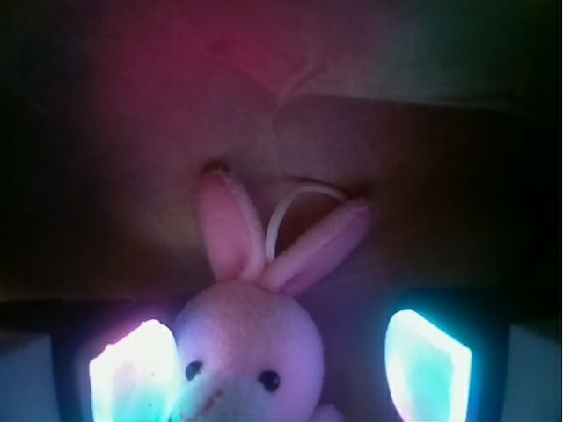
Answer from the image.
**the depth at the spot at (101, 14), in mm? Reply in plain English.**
The spot at (101, 14) has a depth from the camera of 79 millimeters.

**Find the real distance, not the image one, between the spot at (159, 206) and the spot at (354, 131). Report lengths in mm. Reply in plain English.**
The vector from the spot at (159, 206) to the spot at (354, 131) has a length of 63 millimeters.

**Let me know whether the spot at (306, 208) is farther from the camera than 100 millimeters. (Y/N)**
N

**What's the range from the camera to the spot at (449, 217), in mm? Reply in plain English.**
The distance between the lens and the spot at (449, 217) is 88 millimeters.

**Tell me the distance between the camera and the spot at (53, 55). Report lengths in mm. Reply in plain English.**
Measured from the camera, the spot at (53, 55) is 82 millimeters away.

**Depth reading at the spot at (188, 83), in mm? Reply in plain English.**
Along the camera's viewing axis, the spot at (188, 83) is 85 millimeters out.

